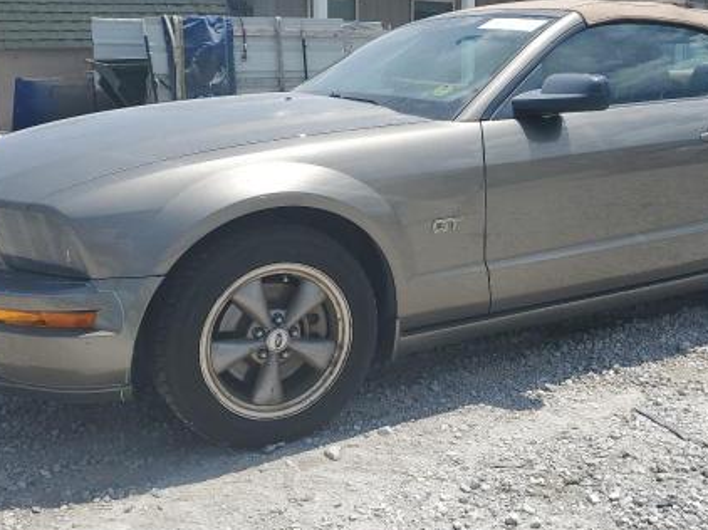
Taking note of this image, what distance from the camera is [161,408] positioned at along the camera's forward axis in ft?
11.2

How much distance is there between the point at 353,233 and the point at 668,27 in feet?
6.35

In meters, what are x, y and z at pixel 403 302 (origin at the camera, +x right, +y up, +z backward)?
(0.18, -0.14, -3.17)

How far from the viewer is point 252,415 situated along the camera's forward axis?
3.00 metres

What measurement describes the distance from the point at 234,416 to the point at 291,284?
0.48m

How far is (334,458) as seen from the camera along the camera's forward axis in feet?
9.85

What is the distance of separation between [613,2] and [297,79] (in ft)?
30.2

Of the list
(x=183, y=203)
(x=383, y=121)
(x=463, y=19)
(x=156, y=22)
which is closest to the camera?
(x=183, y=203)

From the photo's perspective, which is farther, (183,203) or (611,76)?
(611,76)

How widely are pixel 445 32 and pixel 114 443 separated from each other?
2284 millimetres

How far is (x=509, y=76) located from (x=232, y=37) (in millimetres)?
9299

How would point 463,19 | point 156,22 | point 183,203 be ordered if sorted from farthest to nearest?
point 156,22
point 463,19
point 183,203

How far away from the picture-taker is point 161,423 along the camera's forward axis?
3.29 meters

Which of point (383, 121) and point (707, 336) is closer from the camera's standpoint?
point (383, 121)

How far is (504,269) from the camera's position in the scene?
10.9 feet

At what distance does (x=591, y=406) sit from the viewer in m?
3.36

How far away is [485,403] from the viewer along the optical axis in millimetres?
3403

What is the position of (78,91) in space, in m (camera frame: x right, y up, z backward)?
(-3.90, 2.46, -12.54)

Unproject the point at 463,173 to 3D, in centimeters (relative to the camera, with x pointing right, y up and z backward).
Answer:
(41, 34, -319)

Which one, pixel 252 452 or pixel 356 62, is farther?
pixel 356 62

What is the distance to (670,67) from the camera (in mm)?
3878

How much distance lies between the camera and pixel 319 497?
2765mm

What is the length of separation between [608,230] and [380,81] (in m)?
1.19
